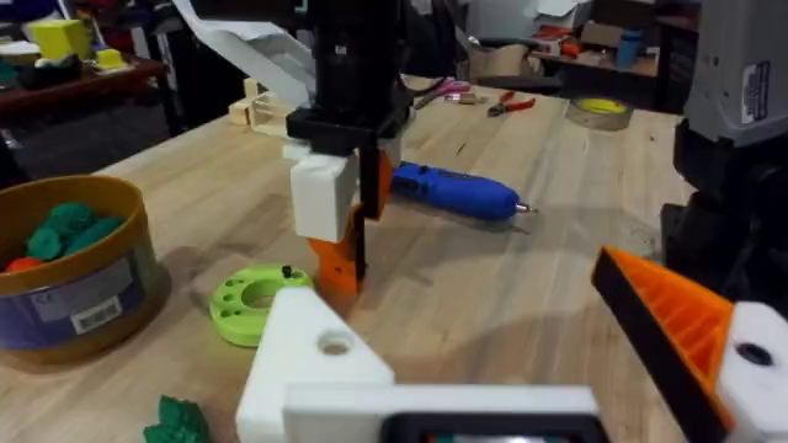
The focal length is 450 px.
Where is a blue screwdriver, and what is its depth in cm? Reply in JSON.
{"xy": [477, 197], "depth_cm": 50.4}
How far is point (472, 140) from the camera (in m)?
0.725
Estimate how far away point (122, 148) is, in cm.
272.6
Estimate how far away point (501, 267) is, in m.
0.454
